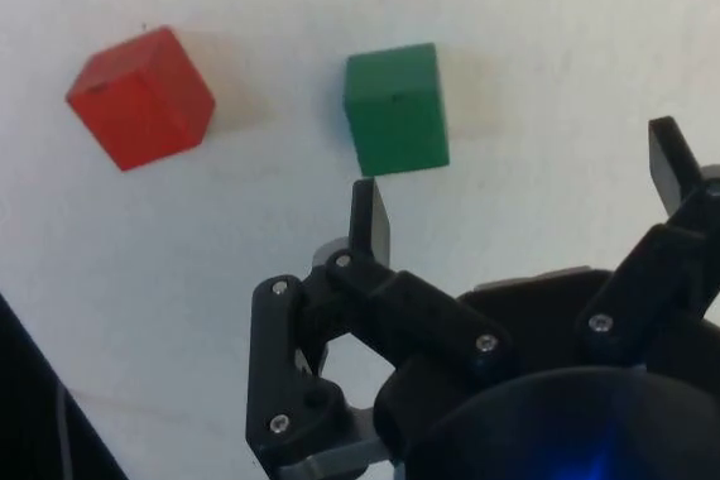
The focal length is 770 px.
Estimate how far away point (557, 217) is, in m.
0.50
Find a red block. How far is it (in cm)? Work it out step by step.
Position in the image: (142, 97)
Opposite edges: (109, 49), (175, 153)
Apparent size = sqrt((175 - 109)^2 + (153 - 49)^2) = 123 px
True size ≈ 6.6 cm
Distance = focal length * true size / apparent size = 770 * 6.6 / 123 = 41.3 cm
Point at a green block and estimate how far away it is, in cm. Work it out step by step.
Position in the image: (392, 99)
Opposite edges: (386, 51), (401, 170)
Apparent size = sqrt((401 - 386)^2 + (170 - 51)^2) = 120 px
True size ≈ 6.5 cm
Distance = focal length * true size / apparent size = 770 * 6.5 / 120 = 41.7 cm
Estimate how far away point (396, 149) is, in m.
0.40
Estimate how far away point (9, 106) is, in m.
0.45
